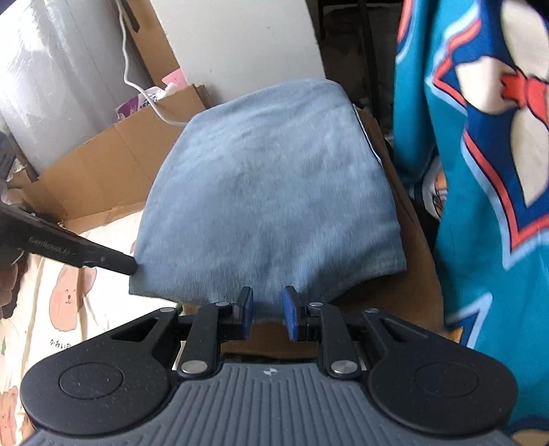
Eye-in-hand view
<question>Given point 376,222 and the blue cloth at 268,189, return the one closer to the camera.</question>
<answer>point 376,222</answer>
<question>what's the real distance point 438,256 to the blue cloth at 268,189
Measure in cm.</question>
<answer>16.5 centimeters</answer>
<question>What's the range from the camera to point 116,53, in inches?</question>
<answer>20.3 inches</answer>
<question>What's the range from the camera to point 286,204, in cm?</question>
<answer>19.1 centimeters</answer>
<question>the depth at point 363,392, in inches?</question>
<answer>1.8 inches</answer>
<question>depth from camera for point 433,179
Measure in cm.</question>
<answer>23.9 centimeters</answer>
